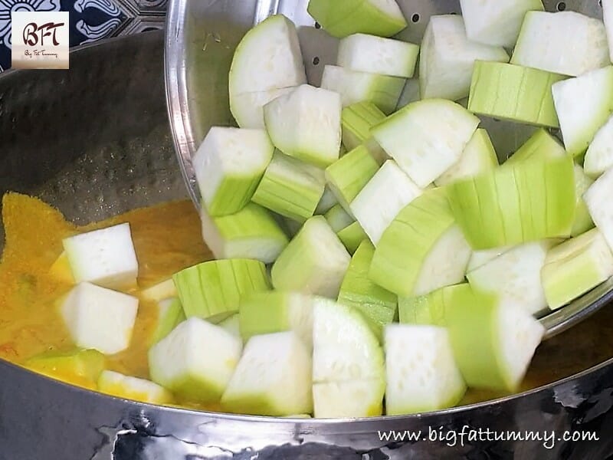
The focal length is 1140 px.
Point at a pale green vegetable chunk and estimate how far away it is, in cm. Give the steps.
Position in the image: (516, 203)
Endpoints: (454, 215), (574, 191)
Apparent size = sqrt((574 - 454)**2 + (215 - 191)**2) = 122 px
True size ~ 4.2 cm
Depth = focal length * true size / apparent size = 1140 * 4.2 / 122 = 39.2 cm
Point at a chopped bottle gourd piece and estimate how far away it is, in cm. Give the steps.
Position in the image: (427, 137)
Endpoints: (387, 152), (477, 119)
Apparent size = sqrt((477 - 387)**2 + (152 - 119)**2) = 96 px
True size ~ 3.5 cm
Depth = focal length * true size / apparent size = 1140 * 3.5 / 96 = 41.6 cm
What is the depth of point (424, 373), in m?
0.39
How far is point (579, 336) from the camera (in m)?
0.46
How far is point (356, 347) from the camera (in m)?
0.40
